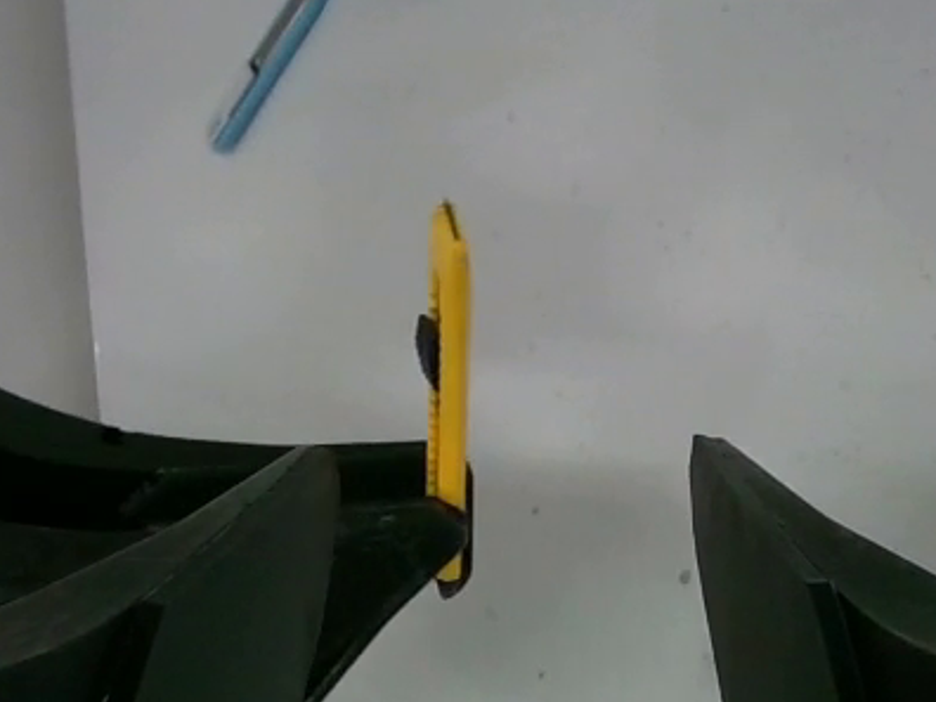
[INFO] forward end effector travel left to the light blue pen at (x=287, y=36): 12.1 inches
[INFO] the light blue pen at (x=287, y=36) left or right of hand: Left
